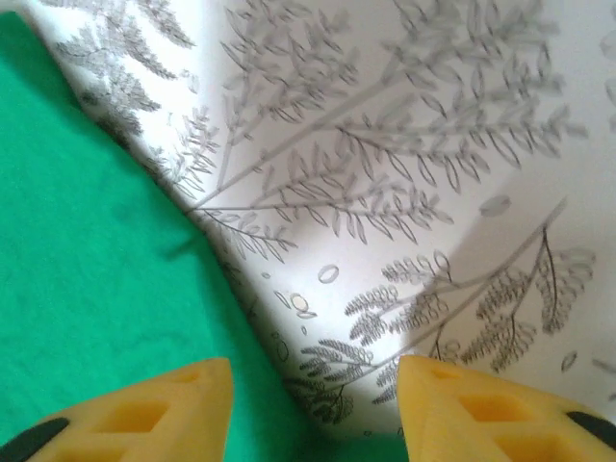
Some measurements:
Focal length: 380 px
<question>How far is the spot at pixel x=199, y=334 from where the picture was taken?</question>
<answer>Looks like 139 millimetres.</answer>
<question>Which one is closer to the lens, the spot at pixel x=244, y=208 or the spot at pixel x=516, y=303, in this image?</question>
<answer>The spot at pixel x=516, y=303.</answer>
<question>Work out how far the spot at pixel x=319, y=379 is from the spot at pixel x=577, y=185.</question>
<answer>The distance is about 91 millimetres.</answer>
